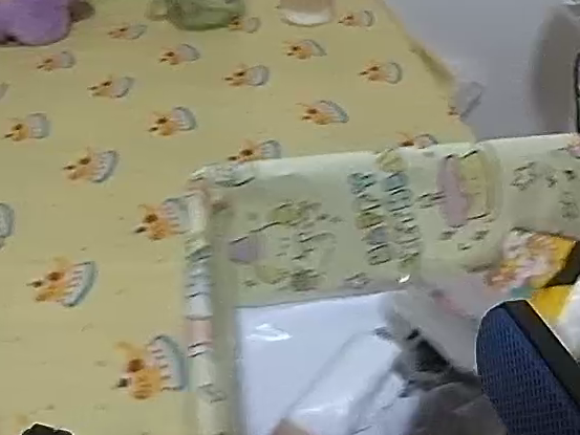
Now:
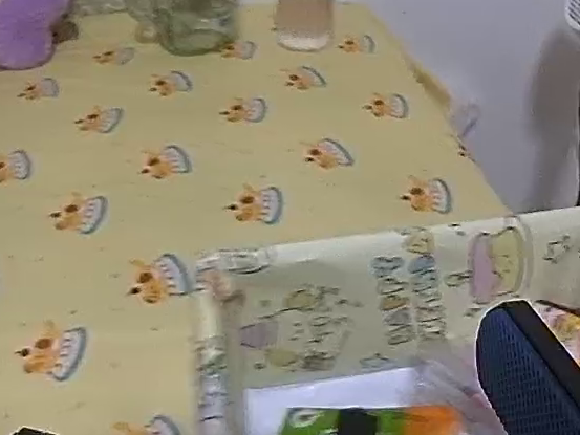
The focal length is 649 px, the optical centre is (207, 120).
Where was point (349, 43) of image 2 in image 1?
[349, 18]
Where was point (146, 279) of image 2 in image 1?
[151, 220]
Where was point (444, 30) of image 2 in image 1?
[444, 10]
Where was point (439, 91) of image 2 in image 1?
[441, 69]
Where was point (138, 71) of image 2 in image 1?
[150, 44]
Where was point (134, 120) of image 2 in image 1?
[144, 86]
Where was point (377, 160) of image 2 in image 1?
[370, 117]
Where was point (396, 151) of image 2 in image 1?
[389, 110]
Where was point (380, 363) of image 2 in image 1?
[363, 284]
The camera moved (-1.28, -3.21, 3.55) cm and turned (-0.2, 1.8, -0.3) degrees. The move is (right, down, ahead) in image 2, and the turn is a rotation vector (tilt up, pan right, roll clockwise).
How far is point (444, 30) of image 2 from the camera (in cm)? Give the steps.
Match in image 1: (444, 10)
Lens distortion: too large to triangulate
Depth ≈ 75.6 cm
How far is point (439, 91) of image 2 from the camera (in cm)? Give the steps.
Match in image 1: (441, 69)
Lens distortion: too large to triangulate
Depth ≈ 77.1 cm
